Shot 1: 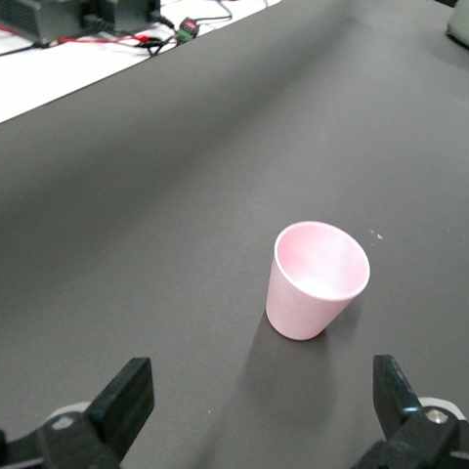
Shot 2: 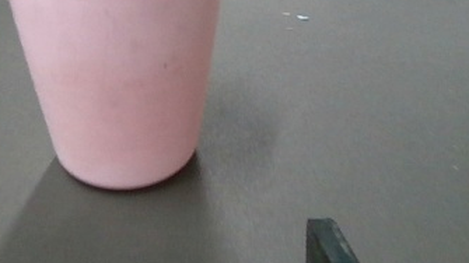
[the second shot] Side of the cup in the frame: left.
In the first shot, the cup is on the right.
